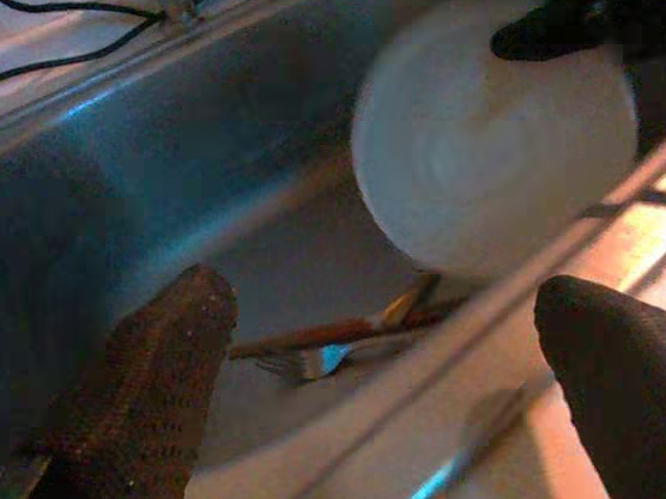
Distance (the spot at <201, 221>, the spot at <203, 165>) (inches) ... 2
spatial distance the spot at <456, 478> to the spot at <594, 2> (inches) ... 10
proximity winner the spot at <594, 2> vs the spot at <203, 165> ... spot at <594, 2>
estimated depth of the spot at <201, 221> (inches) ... 18
